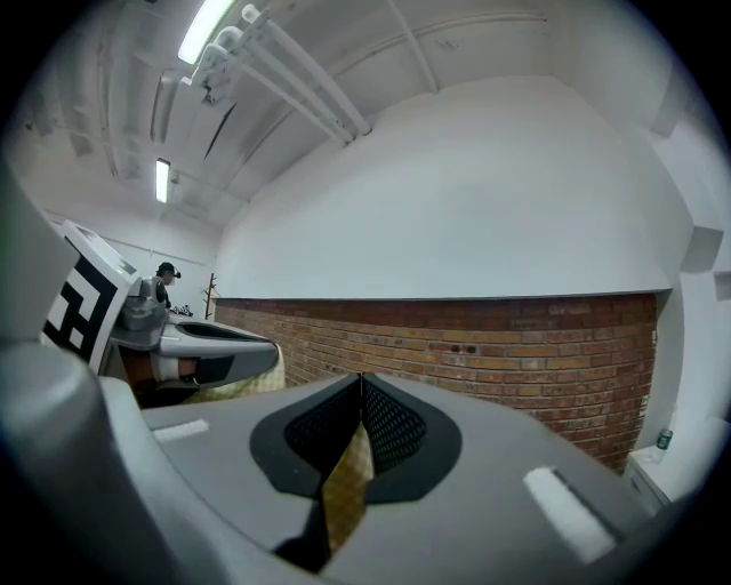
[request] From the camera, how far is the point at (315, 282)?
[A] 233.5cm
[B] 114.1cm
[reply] [B] 114.1cm
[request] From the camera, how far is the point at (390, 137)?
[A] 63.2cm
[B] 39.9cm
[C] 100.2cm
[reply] [C] 100.2cm
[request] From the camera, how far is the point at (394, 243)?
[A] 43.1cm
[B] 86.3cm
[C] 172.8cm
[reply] [B] 86.3cm
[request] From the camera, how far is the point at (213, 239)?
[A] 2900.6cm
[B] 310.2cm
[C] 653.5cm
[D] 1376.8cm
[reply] [B] 310.2cm
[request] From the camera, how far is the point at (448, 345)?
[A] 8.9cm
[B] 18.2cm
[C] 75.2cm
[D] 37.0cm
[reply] [C] 75.2cm
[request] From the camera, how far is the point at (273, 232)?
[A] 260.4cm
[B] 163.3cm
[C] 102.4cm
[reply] [B] 163.3cm
